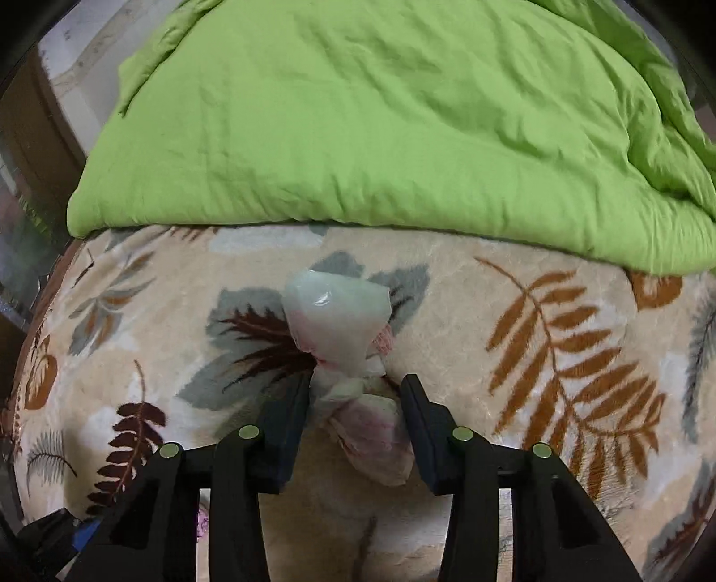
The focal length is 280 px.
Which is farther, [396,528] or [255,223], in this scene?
[255,223]

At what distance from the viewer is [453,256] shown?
0.174 meters

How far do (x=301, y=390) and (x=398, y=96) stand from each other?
23.6 centimetres

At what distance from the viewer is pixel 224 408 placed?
0.474ft

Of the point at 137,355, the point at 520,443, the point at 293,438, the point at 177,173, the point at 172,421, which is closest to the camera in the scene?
the point at 293,438

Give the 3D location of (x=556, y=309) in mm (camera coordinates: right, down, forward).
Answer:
(128, 0, 140)

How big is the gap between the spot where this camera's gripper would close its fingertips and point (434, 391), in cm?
4.1

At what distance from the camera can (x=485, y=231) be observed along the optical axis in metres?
0.170

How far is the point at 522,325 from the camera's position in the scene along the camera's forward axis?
0.140 metres

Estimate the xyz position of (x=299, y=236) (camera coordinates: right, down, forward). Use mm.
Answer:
(-43, -58, 214)

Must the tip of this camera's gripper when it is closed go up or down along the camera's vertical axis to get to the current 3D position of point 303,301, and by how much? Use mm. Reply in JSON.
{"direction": "up", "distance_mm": 40}

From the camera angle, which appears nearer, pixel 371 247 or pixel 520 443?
pixel 520 443

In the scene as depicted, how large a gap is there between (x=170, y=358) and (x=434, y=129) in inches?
10.60

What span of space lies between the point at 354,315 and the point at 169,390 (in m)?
0.144

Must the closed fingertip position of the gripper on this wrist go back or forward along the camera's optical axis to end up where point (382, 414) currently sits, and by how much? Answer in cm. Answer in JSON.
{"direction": "back", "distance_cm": 3.0}

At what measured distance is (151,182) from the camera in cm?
22.1

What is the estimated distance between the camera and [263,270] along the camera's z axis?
0.201 meters

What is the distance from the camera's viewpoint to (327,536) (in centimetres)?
9.8

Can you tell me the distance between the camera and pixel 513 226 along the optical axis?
0.525 feet

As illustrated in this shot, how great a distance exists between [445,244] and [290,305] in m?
0.118

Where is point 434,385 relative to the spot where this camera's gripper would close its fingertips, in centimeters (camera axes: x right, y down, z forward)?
(4.1, 0.3, 0.4)

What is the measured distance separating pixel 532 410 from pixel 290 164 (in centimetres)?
22.8

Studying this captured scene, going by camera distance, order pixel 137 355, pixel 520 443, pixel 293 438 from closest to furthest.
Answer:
pixel 293 438, pixel 520 443, pixel 137 355

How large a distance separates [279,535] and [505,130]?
31.1cm

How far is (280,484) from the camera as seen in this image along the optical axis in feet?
0.209

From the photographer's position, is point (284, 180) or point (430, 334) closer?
point (430, 334)

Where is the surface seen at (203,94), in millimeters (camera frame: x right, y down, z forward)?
(-150, -215, 180)
